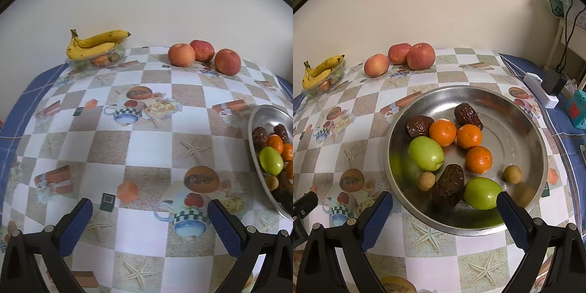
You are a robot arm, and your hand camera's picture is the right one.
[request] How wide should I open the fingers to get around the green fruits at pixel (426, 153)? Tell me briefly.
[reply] Somewhere near 2.0 inches.
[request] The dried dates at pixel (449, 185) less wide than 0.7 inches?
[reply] No.
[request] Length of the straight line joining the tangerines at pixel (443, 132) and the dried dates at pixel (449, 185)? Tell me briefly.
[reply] My estimate is 2.9 inches.
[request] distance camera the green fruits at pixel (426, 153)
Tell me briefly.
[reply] Estimated at 6.6 inches.
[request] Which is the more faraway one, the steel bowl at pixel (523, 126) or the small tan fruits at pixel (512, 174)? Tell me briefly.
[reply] The steel bowl lies farther out.
